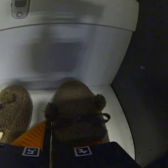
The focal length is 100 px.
> How far from the camera would you say the shoe cabinet at (42, 56) is? Reply in plain English.
Roughly 150 millimeters from the viewpoint.
> Which is the more faraway one, point (113, 125) or the white board at (93, 12)? Reply in plain English.
It's point (113, 125).
> How far back from the lens is point (54, 43)? Reply in plain English.
Depth: 137 millimeters.
> Length of the straight line joining the white shelf at (121, 126) and the shoe cabinet at (42, 56)? Reply in plain English.
I'd say 211 millimeters.
